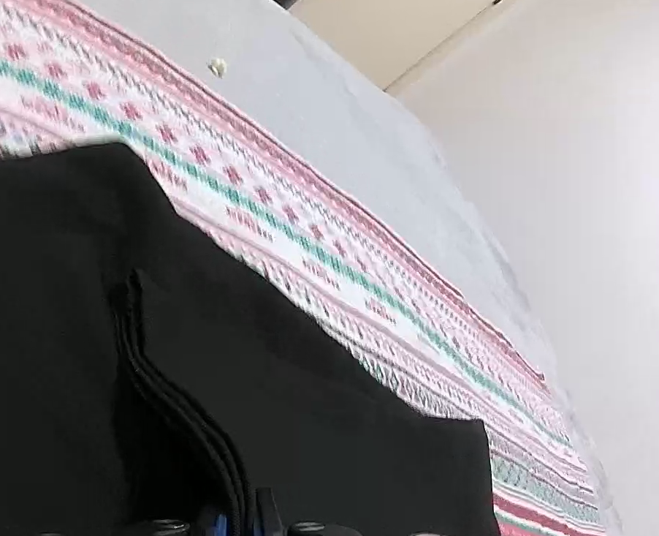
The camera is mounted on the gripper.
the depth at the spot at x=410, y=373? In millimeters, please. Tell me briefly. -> That's 397 millimeters.
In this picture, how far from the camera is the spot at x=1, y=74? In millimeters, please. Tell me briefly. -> It's about 235 millimeters away.
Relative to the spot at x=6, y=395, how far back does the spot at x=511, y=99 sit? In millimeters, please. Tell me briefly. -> By about 2040 millimeters.
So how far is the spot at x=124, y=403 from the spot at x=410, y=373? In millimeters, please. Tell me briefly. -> 267 millimeters or so.
